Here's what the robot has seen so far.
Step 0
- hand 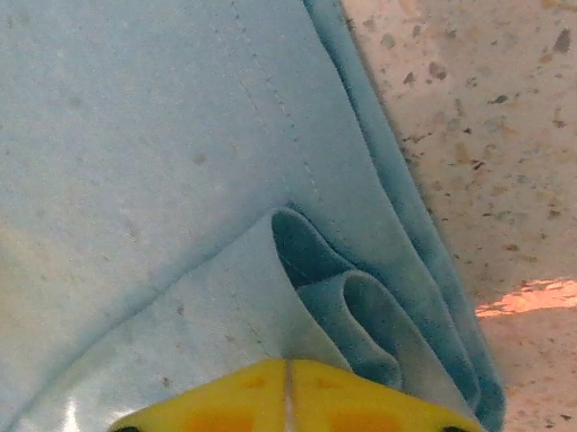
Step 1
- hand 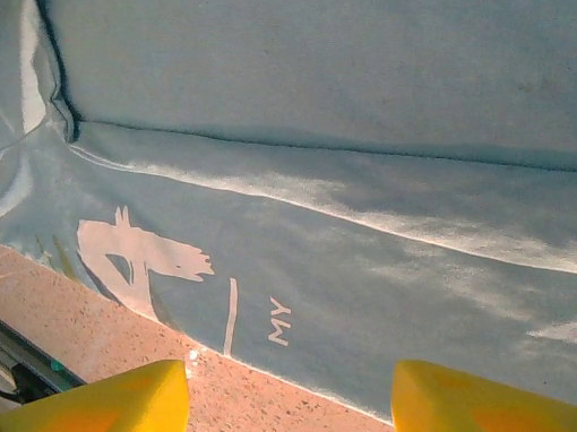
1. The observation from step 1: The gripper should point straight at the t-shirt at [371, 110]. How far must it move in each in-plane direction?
Right: 1.2 in, up: 1.4 in
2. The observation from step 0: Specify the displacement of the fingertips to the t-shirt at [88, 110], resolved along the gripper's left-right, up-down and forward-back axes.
Left: 2.0 in, up: 1.8 in, forward: 1.8 in
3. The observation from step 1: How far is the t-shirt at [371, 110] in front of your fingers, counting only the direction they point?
Approx. 3.8 in
